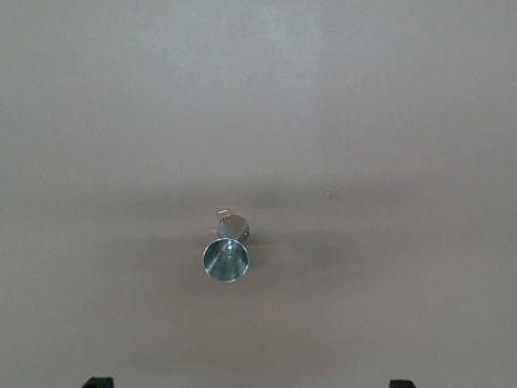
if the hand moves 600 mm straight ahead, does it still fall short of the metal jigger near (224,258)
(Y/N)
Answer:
N.
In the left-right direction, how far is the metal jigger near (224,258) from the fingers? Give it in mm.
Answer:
It comes to 52 mm to the left.
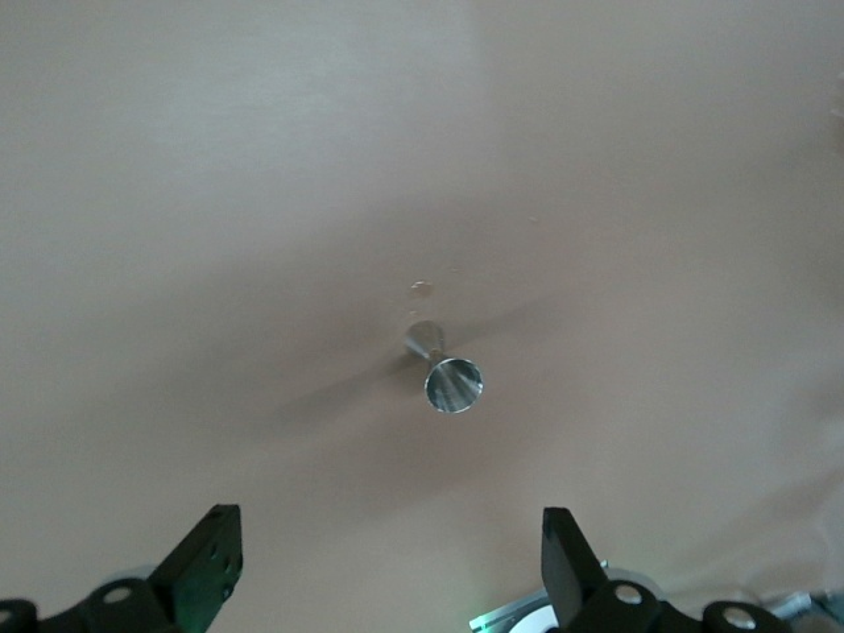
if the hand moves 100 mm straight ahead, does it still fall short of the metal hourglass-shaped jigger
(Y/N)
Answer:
Y.
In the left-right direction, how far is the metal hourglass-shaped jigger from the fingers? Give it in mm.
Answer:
It comes to 34 mm to the right.
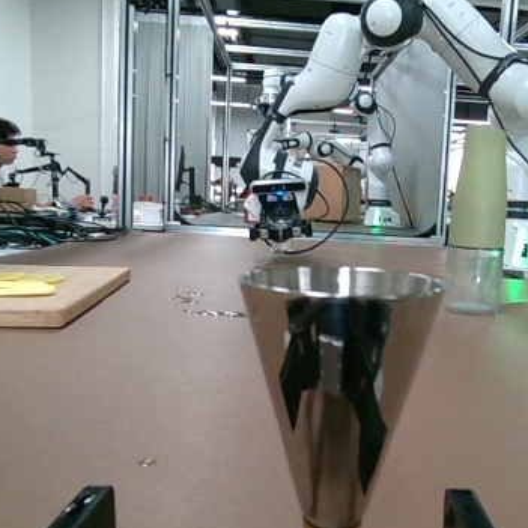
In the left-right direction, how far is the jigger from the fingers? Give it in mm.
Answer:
It comes to 14 mm to the right.
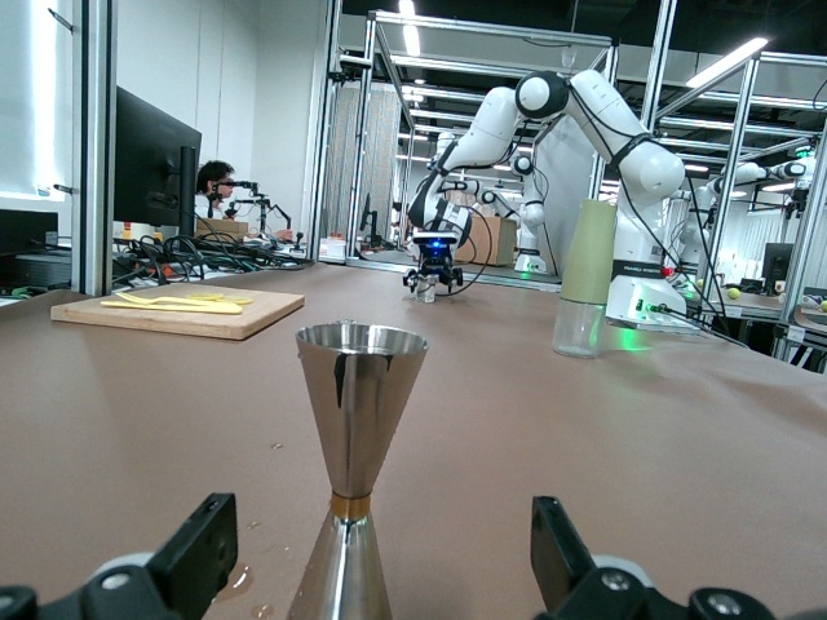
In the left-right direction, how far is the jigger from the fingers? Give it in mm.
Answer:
It comes to 8 mm to the left.
